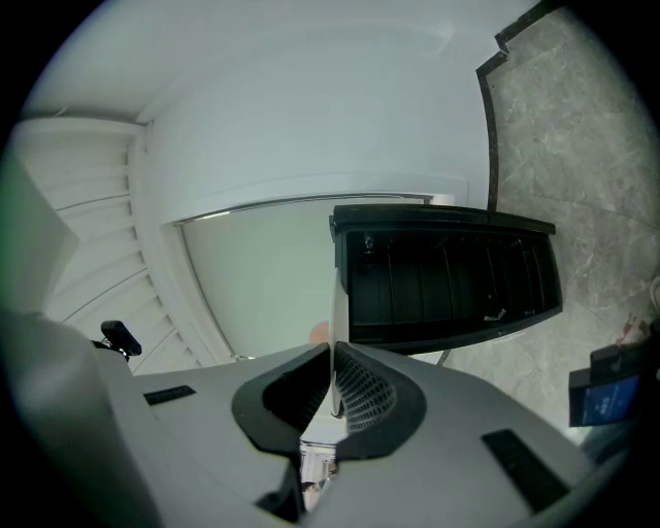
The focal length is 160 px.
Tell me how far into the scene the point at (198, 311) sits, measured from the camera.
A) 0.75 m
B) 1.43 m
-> B) 1.43 m
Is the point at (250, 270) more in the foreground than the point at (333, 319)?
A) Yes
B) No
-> B) No
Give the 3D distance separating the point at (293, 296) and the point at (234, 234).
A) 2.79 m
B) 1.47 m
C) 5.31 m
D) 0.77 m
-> D) 0.77 m
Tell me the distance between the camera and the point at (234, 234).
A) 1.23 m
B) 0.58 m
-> A) 1.23 m
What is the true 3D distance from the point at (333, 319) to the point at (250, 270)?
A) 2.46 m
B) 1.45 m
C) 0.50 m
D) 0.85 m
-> B) 1.45 m
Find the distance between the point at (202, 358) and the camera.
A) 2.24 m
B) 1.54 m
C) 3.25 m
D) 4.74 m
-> B) 1.54 m
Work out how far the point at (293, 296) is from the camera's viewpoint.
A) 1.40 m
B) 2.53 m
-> A) 1.40 m
